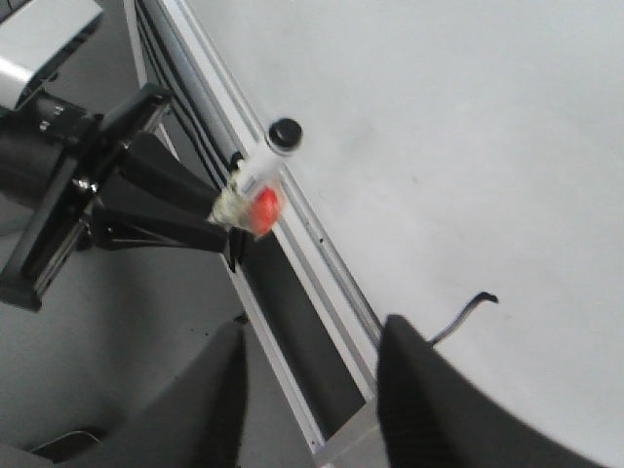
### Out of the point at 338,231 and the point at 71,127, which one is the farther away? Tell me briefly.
The point at 338,231 is deeper.

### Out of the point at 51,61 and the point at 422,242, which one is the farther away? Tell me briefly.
The point at 422,242 is deeper.

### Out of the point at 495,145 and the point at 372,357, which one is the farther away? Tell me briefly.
The point at 372,357 is deeper.

